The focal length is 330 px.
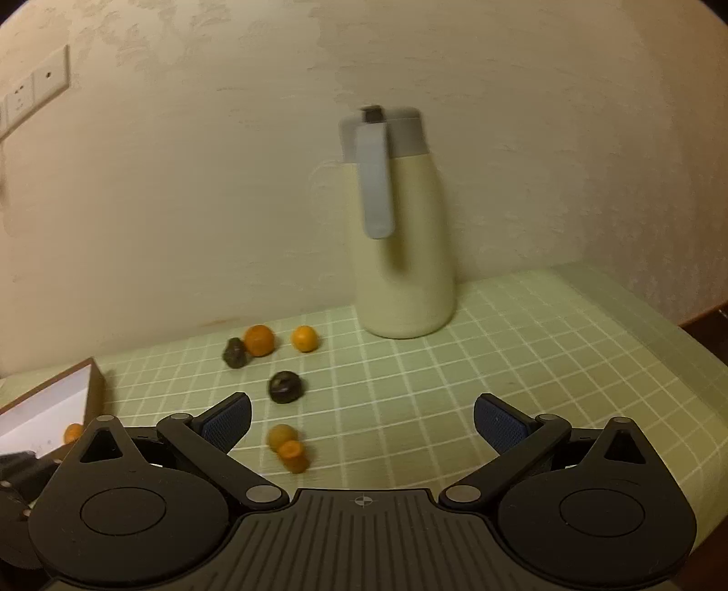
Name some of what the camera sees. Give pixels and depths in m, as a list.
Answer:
- wall (182, 205): 0.440 m
- jug (403, 255): 0.366 m

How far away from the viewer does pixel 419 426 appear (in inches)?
11.90

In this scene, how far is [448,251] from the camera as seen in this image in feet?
1.314

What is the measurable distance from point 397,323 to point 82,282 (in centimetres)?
55.4

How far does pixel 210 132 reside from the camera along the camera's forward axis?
398mm

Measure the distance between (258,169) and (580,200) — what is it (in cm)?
55.2

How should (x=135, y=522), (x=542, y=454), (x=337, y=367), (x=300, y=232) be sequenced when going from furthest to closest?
(x=300, y=232)
(x=337, y=367)
(x=542, y=454)
(x=135, y=522)

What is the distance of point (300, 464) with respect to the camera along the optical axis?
0.269 metres

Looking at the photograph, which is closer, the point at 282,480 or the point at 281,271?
the point at 282,480

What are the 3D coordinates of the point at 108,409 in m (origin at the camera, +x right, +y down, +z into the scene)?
(-0.360, 0.137, 0.371)

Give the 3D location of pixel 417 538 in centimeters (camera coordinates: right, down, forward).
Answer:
(0.9, 3.7, 4.7)

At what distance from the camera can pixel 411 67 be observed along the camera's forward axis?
390mm

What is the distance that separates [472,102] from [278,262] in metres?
0.386

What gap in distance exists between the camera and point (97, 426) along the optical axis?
0.070m

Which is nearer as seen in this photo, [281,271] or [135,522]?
[135,522]

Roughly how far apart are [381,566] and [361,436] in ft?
0.896

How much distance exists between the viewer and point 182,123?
384 mm

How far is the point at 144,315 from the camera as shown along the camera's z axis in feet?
1.669
